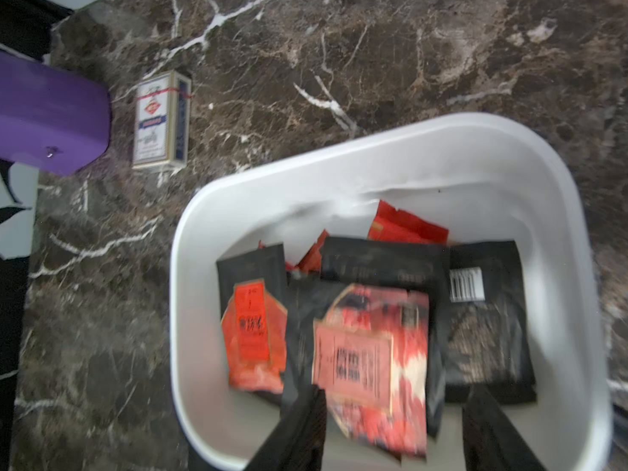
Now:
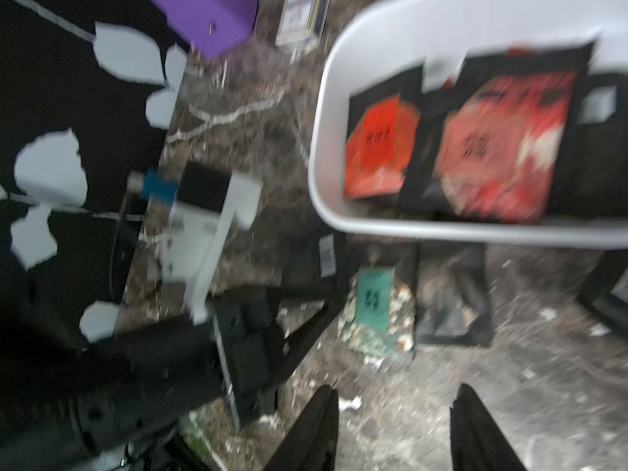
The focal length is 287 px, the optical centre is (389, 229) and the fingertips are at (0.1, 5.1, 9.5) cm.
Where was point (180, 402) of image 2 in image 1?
out of view
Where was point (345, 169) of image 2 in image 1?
[226, 352]
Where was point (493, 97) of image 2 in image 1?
[355, 308]
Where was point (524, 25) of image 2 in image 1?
[389, 179]
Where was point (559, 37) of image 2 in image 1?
[428, 185]
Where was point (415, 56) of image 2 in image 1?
[282, 206]
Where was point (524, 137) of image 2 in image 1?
[393, 361]
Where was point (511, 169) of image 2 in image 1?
[387, 397]
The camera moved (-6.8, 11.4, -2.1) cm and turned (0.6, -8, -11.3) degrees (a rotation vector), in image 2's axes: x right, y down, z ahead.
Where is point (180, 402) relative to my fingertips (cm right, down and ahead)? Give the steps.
Same point in image 1: out of view, so can't triangulate
Depth ≈ 14.8 cm
Right of the camera ≈ -10.9 cm
Down from the camera ≈ 8.4 cm
From the fingertips = (right, down, depth) − fingertips = (-10.9, 8.4, 14.8) − (0.1, 5.1, 9.5) = (-11.0, 3.3, 5.3) cm
If I closed now, would that point be between the fingertips? no
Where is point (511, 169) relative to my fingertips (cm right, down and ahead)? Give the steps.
Same point in image 1: (387, 397)
Lens distortion: small
Corrected for the turn = (387, 397) rotated by (-0.6, 8, 11.3) degrees = (394, 401)
Parallax in y = 401 − 169 = 232 px
Pixels from centre = 401 − 229 = 172 px
Depth = (focal length × move down − pixels from centre × move ahead) / parallax = (287 × 11.4 − 172 × (-2.1)) / 232 = (3271.8 − (-361.2)) / 232 = 3633 / 232 = 15.7 cm
Right of the camera ≈ 6.6 cm
Down from the camera ≈ -3.0 cm
From the fingertips = (right, down, depth) − fingertips = (6.6, -3.0, 15.7) − (0.1, 5.1, 9.5) = (6.5, -8.1, 6.2) cm
If I closed now, would that point be between the fingertips? no
